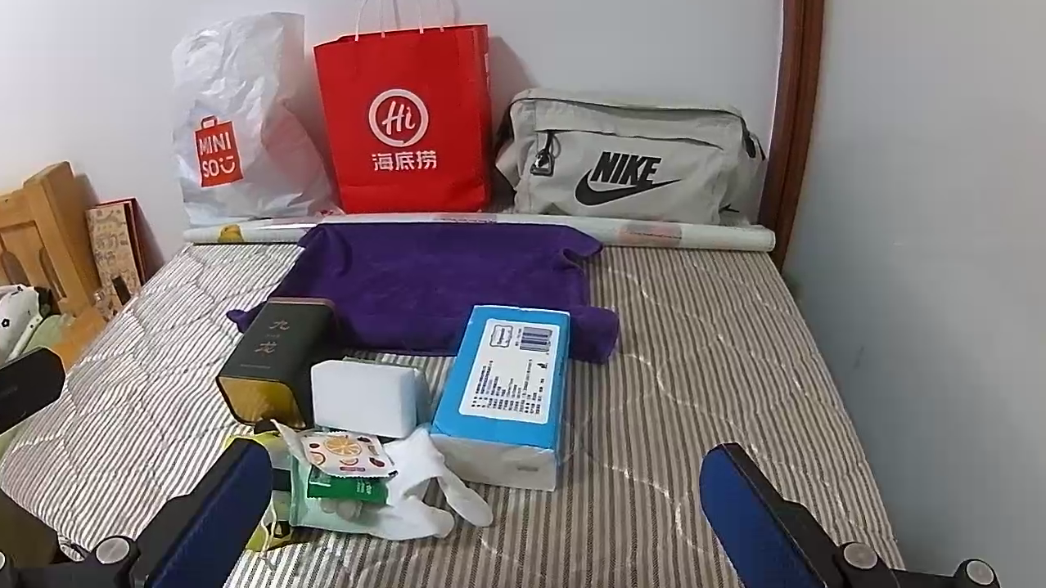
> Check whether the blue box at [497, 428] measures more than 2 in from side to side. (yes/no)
Yes.
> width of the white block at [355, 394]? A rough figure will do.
~2 in.
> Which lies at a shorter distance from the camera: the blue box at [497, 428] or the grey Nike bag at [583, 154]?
The blue box.
